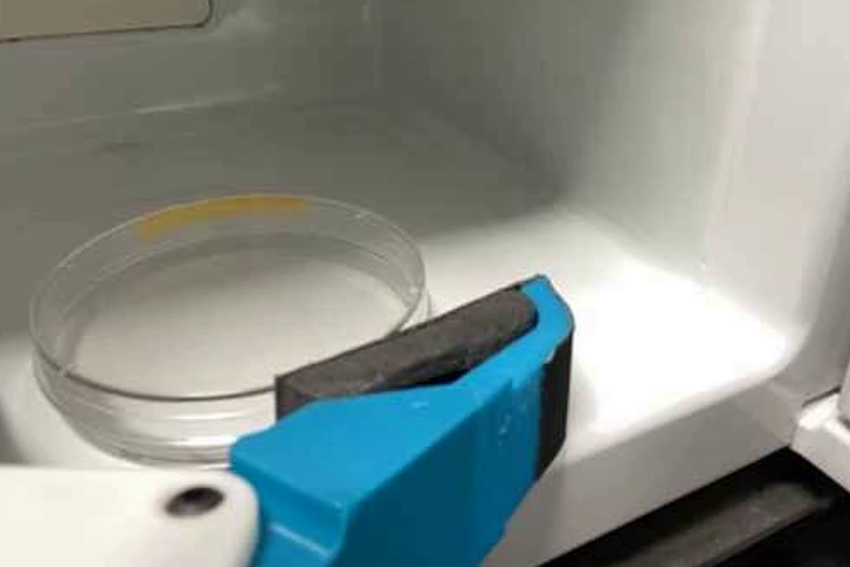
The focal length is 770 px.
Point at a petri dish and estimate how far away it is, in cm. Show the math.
Pixel: (168, 324)
Endpoints: (67, 418), (355, 206)
Span in pixels = sqrt((355 - 67)^2 + (418 - 206)^2) = 358 px
Physical span: about 10.4 cm
Distance = focal length * physical span / span in pixels = 770 * 10.4 / 358 = 22.4 cm
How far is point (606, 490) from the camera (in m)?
0.190
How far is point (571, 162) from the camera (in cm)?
29.0
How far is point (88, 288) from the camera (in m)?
0.219
